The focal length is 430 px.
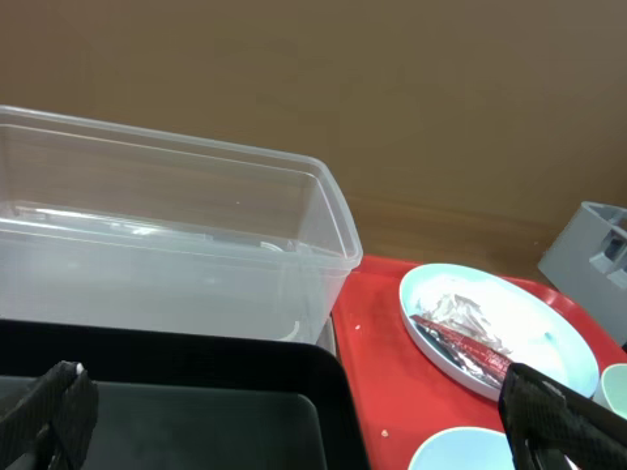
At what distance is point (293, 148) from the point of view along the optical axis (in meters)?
0.608

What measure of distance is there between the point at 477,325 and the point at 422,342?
0.057 metres

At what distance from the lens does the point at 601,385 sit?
0.319 m

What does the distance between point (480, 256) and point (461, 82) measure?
0.242m

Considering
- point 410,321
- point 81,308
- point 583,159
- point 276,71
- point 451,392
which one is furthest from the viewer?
point 583,159

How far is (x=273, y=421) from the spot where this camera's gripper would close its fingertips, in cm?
20.8

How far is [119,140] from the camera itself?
1.276 feet

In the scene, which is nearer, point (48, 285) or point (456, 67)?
point (48, 285)

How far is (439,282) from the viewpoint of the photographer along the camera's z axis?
1.531 ft

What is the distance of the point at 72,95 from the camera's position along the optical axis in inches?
20.85

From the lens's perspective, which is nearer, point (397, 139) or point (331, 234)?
point (331, 234)

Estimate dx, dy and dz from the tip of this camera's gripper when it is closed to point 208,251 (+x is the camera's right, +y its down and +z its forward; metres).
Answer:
(-0.060, -0.024, 0.163)

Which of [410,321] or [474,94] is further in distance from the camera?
[474,94]

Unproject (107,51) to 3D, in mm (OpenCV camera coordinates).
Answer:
(-253, -226, 510)

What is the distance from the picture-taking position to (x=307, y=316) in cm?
31.7

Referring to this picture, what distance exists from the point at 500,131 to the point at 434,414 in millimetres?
473

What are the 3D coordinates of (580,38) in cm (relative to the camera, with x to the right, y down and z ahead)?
(36.5, -26.9, 58.8)

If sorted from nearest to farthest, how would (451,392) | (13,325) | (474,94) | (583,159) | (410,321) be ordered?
(13,325)
(451,392)
(410,321)
(474,94)
(583,159)

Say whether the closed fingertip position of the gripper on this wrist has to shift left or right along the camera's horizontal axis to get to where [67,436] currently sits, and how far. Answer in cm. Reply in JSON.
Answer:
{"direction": "left", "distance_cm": 4.5}

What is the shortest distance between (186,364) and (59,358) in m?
0.079

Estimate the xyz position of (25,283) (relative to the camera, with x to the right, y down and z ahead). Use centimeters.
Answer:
(-18.2, 3.1, 25.9)

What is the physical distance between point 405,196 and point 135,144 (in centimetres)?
42.2

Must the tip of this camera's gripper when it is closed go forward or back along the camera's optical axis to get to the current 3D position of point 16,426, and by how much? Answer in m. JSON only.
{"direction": "back", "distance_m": 0.026}

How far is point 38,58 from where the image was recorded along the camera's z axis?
0.502 metres

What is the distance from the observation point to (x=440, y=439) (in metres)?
0.248

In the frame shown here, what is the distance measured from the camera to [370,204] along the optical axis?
2.096 ft

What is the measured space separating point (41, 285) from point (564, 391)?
28.6 centimetres
